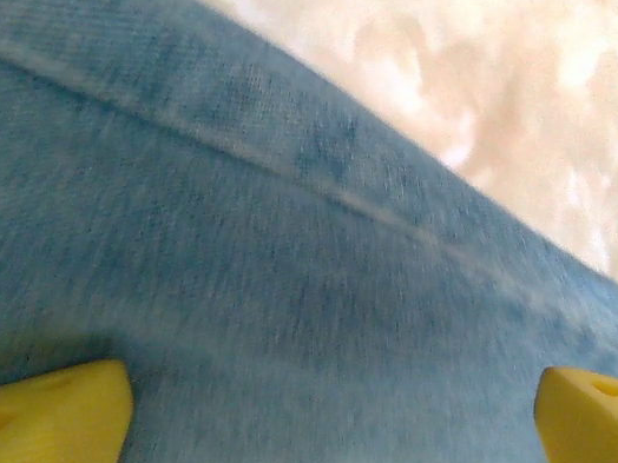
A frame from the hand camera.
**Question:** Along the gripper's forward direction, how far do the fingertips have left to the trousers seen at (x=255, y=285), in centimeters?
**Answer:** 1.9 cm

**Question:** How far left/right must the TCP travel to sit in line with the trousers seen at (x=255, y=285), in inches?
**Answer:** Left by 0.7 in

